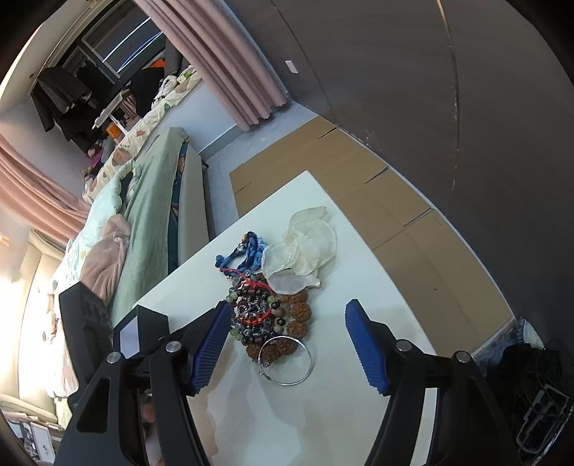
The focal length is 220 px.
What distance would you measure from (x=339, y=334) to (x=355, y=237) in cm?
9.7

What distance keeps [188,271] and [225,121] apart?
1542 millimetres

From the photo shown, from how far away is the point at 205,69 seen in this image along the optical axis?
984mm

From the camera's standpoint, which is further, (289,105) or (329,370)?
(289,105)

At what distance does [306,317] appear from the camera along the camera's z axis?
0.646 ft

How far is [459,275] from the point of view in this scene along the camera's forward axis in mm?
491

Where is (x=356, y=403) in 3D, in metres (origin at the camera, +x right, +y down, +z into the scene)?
(0.059, 0.135, 0.145)

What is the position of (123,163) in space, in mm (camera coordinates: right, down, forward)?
(-1315, -663, 1329)

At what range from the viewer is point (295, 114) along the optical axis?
134.1 cm

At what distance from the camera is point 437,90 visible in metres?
0.293

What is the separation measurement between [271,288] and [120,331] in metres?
0.305

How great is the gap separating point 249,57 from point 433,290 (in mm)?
1601

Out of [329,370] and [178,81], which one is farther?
[178,81]

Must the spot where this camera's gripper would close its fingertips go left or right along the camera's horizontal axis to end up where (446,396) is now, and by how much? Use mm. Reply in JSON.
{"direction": "right", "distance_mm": 56}

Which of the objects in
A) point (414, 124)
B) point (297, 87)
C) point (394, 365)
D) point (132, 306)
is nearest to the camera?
point (394, 365)

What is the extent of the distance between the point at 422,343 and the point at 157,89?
87.08 inches

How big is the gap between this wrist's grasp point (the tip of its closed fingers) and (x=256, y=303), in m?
0.093

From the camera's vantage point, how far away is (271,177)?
1.100 m

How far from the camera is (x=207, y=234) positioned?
93.7 cm

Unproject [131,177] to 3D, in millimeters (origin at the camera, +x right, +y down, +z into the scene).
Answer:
(-739, -323, 819)

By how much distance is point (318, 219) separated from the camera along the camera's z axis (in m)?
0.242

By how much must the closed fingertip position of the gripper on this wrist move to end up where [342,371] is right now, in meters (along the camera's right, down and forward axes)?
(0.048, 0.073, 0.036)

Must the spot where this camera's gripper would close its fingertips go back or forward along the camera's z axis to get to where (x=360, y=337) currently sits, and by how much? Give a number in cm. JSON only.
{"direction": "back", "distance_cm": 4.3}

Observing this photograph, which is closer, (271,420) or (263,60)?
(271,420)

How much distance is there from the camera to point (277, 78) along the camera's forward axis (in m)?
1.295

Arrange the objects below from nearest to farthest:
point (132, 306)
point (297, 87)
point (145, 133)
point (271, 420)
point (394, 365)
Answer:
point (394, 365)
point (271, 420)
point (132, 306)
point (297, 87)
point (145, 133)

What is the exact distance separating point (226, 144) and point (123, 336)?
1.637 meters
